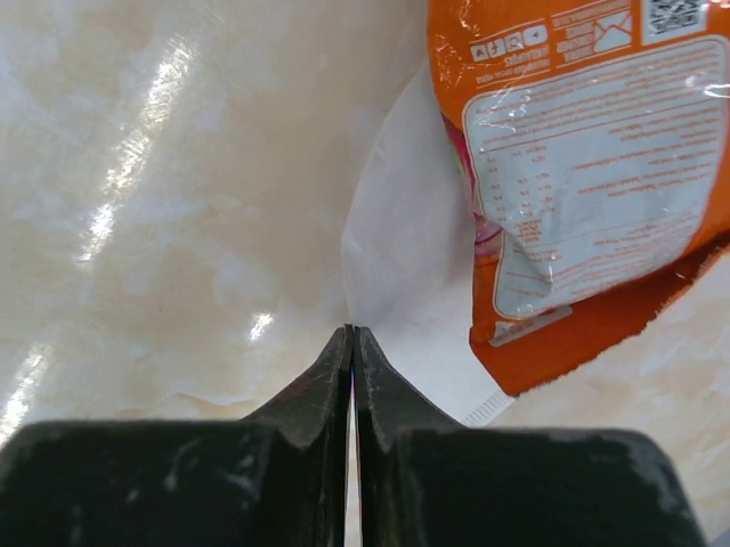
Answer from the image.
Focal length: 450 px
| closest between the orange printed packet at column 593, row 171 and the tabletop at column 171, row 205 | the orange printed packet |
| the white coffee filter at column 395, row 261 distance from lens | 14.5cm |
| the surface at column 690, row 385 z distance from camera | 19.6cm |
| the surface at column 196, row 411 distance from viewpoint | 16.4cm |
